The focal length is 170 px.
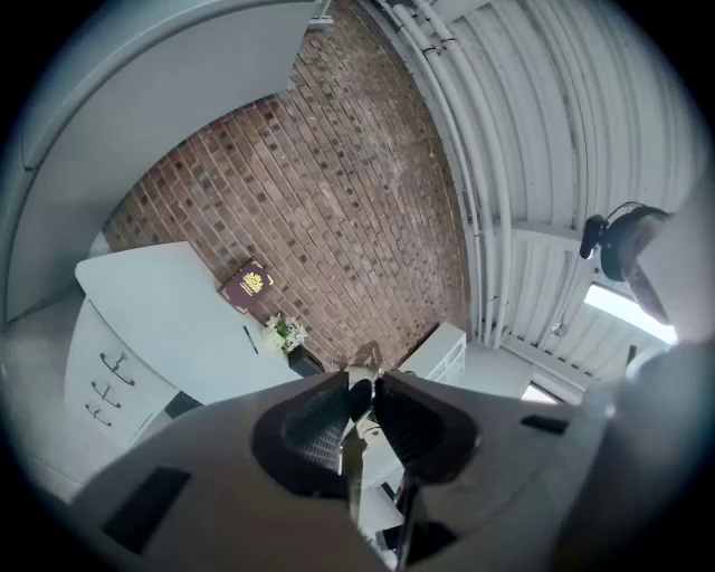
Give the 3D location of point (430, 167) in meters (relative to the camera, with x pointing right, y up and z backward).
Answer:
(0.535, 0.916, -1.068)

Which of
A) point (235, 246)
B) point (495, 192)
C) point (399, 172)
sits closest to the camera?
point (235, 246)

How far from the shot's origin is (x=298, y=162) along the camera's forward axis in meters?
0.69

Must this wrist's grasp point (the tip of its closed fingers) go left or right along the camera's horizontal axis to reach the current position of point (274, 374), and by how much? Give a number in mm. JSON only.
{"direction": "left", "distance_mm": 356}

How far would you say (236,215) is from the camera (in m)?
0.64

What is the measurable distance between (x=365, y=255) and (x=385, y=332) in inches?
26.59

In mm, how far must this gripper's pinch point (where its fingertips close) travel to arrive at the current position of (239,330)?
708

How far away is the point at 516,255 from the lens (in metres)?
1.42

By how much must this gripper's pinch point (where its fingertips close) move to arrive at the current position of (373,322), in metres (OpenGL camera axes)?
(0.094, -0.211, -1.142)

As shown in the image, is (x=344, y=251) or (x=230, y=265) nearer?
(x=230, y=265)

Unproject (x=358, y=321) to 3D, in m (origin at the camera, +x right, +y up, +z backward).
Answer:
(-0.015, -0.240, -1.175)

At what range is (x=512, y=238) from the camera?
1.27m

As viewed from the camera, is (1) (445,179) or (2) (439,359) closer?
(1) (445,179)

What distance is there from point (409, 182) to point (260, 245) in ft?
3.31

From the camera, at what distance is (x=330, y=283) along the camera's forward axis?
98.3 cm

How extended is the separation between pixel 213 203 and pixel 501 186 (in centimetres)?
176.4

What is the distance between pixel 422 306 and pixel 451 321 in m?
0.72

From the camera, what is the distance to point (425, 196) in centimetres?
112.5

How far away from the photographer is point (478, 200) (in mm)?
1178

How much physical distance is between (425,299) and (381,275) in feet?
1.94

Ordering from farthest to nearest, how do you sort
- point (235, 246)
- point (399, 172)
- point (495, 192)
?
point (495, 192) → point (399, 172) → point (235, 246)

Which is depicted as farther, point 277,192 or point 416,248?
point 416,248

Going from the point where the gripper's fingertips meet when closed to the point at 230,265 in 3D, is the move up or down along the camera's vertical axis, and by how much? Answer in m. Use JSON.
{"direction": "up", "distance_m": 0.159}

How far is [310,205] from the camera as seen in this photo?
79.2 cm

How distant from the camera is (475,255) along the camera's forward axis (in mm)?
1571

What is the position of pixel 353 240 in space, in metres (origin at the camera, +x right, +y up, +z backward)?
(-0.039, 0.275, -0.971)

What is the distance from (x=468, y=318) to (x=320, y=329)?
2.17m
